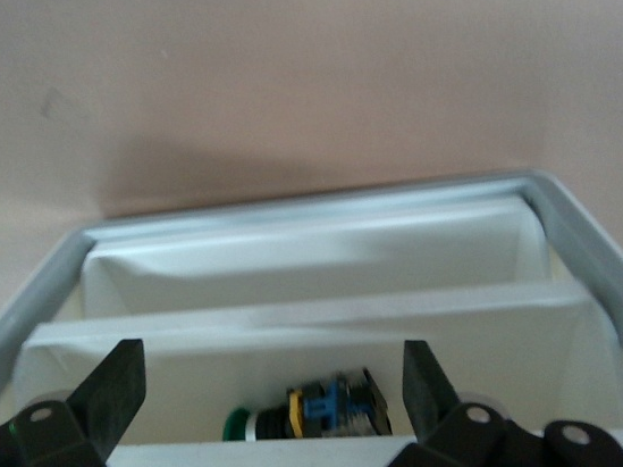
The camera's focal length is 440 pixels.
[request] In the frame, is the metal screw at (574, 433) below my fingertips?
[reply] yes
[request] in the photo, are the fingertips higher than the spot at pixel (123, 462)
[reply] yes
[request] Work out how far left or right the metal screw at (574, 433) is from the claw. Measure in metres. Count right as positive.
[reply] 0.070
